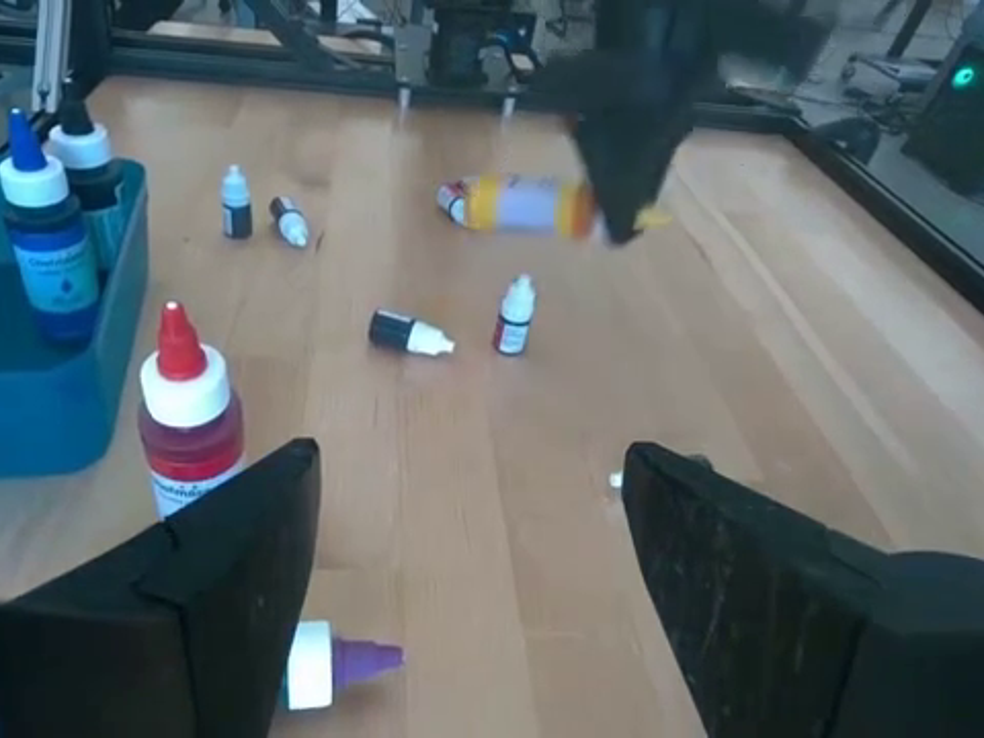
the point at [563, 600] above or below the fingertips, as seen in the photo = below
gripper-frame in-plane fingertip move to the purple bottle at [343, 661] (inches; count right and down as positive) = [-1.3, 4.4]
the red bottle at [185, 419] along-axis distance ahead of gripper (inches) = 3.7
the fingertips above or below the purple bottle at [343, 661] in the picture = above
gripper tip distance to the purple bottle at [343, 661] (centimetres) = 13.7
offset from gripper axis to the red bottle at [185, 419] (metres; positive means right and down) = [-0.083, 0.034]
